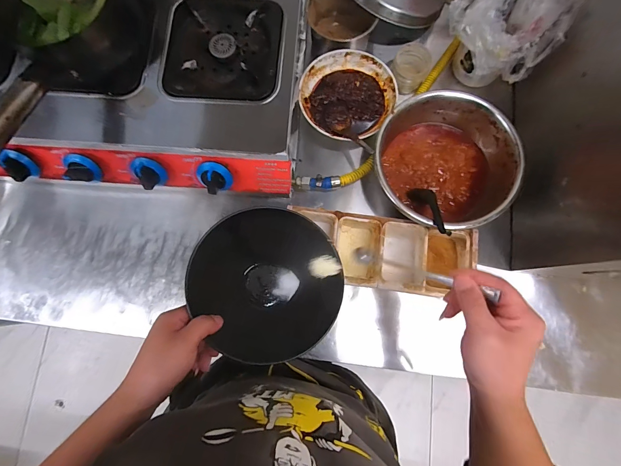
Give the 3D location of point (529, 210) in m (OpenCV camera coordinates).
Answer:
(0.362, -0.037, 0.513)

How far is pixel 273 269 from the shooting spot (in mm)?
464

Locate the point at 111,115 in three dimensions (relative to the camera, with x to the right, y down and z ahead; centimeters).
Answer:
(-35.3, -20.8, 55.0)

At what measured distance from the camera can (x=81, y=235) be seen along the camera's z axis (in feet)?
1.896

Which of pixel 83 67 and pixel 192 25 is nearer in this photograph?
pixel 83 67

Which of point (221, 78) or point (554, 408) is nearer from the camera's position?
point (221, 78)

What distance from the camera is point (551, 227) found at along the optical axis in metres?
0.461

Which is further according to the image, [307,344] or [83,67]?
[83,67]

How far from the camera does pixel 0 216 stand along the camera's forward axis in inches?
22.56

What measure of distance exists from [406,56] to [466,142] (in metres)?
0.195

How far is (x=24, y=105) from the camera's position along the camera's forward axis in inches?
15.67

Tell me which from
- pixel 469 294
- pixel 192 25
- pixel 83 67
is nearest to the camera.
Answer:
pixel 469 294

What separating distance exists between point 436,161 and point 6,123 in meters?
0.619

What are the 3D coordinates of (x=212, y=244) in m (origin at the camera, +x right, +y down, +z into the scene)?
(-0.128, 0.016, 0.406)

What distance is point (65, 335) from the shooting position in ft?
4.075

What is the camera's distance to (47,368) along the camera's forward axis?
1.214m

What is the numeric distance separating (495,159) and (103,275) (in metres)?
0.719

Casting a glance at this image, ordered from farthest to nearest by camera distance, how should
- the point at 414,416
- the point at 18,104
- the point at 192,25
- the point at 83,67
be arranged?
the point at 414,416, the point at 192,25, the point at 83,67, the point at 18,104

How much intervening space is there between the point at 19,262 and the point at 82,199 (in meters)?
0.149

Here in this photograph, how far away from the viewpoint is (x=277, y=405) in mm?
296

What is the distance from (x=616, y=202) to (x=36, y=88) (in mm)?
749

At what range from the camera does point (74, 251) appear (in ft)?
1.865

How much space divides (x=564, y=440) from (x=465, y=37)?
1512mm
